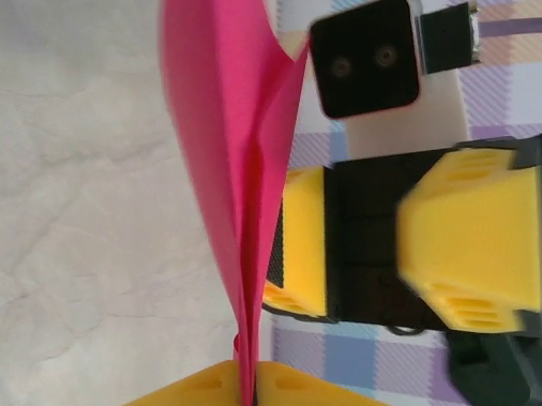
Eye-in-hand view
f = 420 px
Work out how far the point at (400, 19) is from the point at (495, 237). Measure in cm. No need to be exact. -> 10
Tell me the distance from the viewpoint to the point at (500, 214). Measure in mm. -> 94
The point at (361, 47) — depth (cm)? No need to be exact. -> 17
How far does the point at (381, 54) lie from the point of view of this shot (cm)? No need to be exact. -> 17
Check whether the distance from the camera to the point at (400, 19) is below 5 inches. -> no
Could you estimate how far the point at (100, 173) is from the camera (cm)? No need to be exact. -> 30
